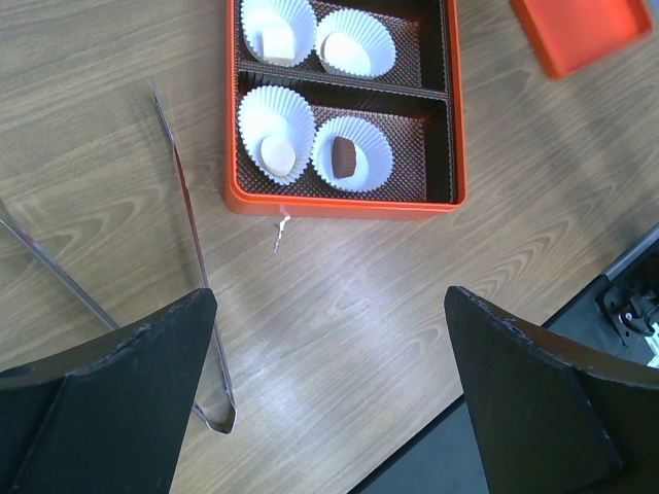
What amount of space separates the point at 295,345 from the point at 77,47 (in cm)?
29.5

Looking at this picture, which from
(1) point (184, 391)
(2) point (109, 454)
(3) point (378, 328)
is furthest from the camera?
(3) point (378, 328)

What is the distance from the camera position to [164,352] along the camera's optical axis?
108mm

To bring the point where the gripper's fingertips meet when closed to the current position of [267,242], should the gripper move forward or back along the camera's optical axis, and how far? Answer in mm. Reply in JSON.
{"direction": "forward", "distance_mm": 196}

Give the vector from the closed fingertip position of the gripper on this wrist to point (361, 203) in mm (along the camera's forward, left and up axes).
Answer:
(167, -24, 54)

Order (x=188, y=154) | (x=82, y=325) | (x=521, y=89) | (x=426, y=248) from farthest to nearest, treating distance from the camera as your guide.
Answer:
1. (x=521, y=89)
2. (x=426, y=248)
3. (x=188, y=154)
4. (x=82, y=325)

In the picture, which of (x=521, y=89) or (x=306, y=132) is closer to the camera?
(x=306, y=132)

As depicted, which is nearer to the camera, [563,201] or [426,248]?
[426,248]

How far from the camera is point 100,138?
0.312 m

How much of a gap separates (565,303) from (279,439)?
1.123 feet

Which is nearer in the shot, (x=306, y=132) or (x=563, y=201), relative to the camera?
(x=306, y=132)

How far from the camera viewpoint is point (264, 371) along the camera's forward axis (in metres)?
0.334

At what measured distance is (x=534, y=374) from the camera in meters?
0.086

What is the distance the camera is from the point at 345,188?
0.338 m

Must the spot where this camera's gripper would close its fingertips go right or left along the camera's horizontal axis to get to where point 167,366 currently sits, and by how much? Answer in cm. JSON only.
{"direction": "left", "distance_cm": 4.4}

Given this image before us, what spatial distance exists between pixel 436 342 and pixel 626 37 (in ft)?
1.589

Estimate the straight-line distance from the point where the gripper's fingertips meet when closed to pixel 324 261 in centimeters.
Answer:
21.2

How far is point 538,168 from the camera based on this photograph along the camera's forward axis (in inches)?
17.95

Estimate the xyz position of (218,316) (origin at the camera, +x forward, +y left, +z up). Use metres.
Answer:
(0.327, 0.093, -0.054)

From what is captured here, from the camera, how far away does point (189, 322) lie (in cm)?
12.7

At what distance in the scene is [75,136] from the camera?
1.004 ft

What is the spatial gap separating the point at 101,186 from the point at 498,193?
380 mm

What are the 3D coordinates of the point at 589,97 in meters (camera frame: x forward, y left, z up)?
(0.497, -0.320, 0.191)

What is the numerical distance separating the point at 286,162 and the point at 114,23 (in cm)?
18.0

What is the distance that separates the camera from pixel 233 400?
0.322 meters

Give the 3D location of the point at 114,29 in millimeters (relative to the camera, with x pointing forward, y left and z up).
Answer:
(324, 177, 180)

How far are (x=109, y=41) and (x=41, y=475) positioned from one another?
13.89 inches
